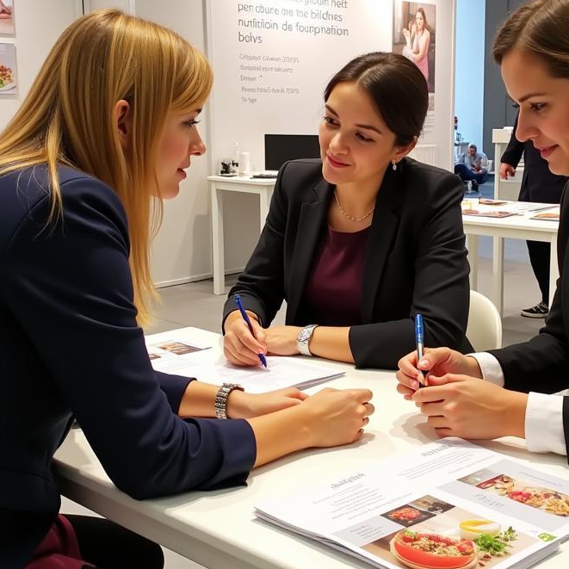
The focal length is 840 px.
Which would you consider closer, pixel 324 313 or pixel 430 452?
pixel 430 452

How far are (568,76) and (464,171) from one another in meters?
10.5

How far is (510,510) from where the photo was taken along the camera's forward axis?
1.08 m

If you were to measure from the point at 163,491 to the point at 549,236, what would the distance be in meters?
3.05

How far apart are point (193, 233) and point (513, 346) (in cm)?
502

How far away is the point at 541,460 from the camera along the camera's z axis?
1259 mm

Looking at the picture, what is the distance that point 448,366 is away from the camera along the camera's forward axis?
155 cm

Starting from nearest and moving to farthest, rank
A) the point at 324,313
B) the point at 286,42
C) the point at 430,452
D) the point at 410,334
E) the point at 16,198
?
the point at 16,198, the point at 430,452, the point at 410,334, the point at 324,313, the point at 286,42

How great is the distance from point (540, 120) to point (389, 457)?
2.02ft

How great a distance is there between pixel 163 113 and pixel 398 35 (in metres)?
6.89

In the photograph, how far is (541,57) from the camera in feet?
4.35

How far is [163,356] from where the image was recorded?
6.22ft

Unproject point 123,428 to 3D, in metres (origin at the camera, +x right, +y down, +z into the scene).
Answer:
(-0.21, 0.19, 1.12)

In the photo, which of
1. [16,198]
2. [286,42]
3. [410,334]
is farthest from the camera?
[286,42]

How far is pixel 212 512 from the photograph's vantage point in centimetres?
114

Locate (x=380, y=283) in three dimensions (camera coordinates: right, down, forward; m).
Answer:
(0.23, 0.00, 2.05)

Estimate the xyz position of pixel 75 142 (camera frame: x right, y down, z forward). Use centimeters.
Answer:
(-31, -21, 125)

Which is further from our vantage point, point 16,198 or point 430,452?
point 430,452

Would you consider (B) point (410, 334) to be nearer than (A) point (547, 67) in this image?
No

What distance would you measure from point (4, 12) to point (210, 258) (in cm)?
236

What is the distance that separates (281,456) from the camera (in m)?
1.30

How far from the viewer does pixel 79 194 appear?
3.66 ft

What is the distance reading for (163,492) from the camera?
3.88ft
